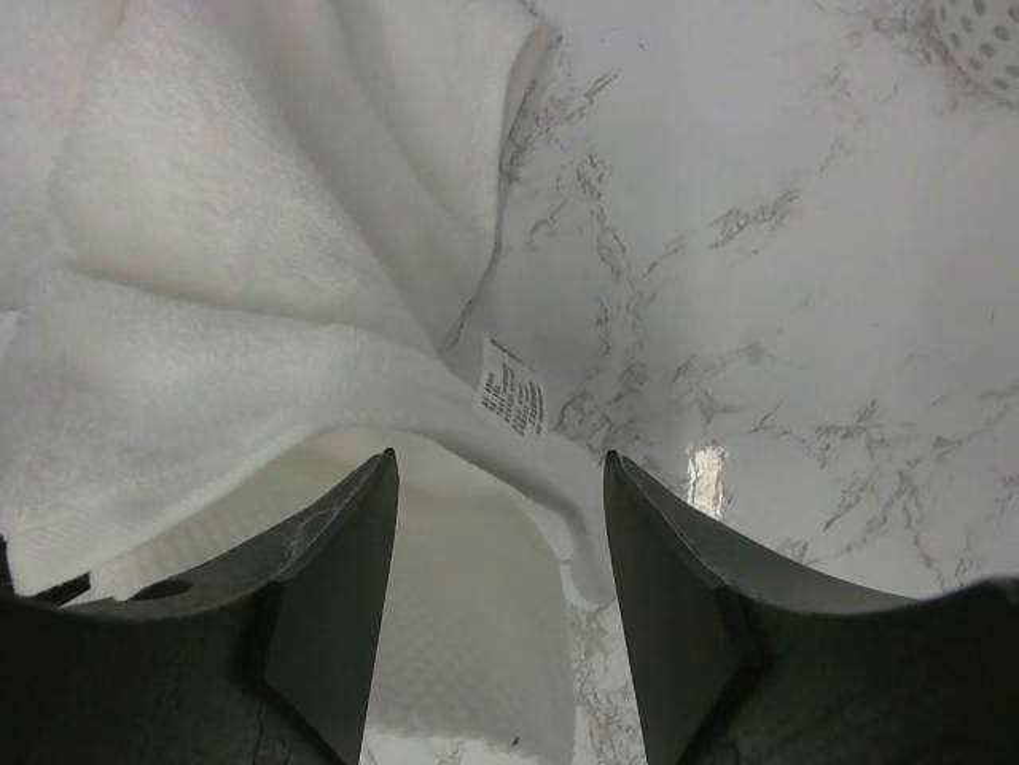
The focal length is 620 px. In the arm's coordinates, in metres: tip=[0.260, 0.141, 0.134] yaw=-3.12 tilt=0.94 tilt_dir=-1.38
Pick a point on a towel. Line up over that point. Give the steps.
Towel: pixel (249, 187)
Spot straight below the gripper: (527, 460)
Error right in the image ≈ -0.088 m
Error up in the image ≈ 0.087 m
Image right, in the arm's axes = (cos(yaw), sin(yaw)) = (cos(-3.12), sin(-3.12)) = (-1.000, -0.022)
Image up, in the arm's axes = (-sin(yaw), cos(yaw)) = (0.022, -1.000)
Move = error right × image right + error up × image up = -0.088 × (-1.000, -0.022) + 0.087 × (0.022, -1.000) = (0.090, -0.085) m
New position = tip + move = (0.260, 0.141) + (0.090, -0.085) = (0.350, 0.056) m
Distance to move = √(0.090² + (-0.085)²) = 0.124 m
Already lined up (within 0.02 m)? 0.124 ≥ 0.02, so no
